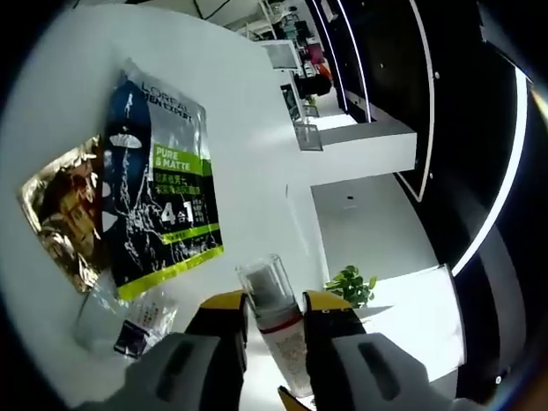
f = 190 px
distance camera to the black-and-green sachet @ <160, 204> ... 11 centimeters
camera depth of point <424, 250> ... 226 centimeters
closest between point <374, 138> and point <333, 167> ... Point <374, 138>
